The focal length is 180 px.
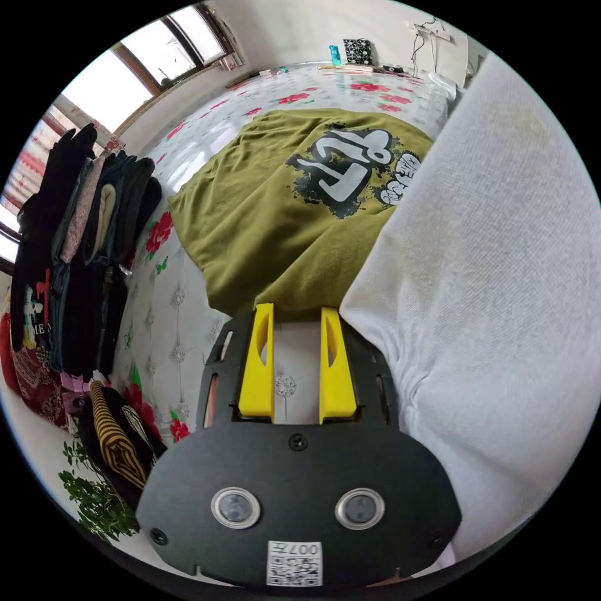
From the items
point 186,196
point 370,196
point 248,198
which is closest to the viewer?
point 370,196

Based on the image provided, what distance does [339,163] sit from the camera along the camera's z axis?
23.0 centimetres

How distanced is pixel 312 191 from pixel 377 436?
281 mm

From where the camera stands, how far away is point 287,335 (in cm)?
24.0

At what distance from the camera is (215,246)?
27.5 centimetres

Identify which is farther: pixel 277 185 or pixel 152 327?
pixel 152 327

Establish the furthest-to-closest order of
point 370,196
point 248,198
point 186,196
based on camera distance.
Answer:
point 186,196 → point 248,198 → point 370,196

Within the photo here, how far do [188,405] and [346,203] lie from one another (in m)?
0.439

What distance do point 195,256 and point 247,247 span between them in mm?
131

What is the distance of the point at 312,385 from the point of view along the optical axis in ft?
0.717

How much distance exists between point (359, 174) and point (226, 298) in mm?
287

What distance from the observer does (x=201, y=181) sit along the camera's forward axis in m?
0.335

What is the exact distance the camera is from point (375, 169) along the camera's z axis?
0.227 m

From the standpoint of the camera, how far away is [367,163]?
229mm

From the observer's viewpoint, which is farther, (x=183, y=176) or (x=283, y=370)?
(x=183, y=176)

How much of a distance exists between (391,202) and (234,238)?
0.830 feet

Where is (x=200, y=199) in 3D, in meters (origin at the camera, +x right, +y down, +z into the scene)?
(-0.237, -0.247, 0.328)

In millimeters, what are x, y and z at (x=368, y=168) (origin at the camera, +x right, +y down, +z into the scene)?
(110, -227, 228)

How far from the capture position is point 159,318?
310 mm

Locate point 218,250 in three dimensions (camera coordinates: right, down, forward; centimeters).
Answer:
(-14.2, -9.4, 27.3)

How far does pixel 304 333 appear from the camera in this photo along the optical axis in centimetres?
23.5

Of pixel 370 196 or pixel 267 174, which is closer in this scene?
pixel 370 196
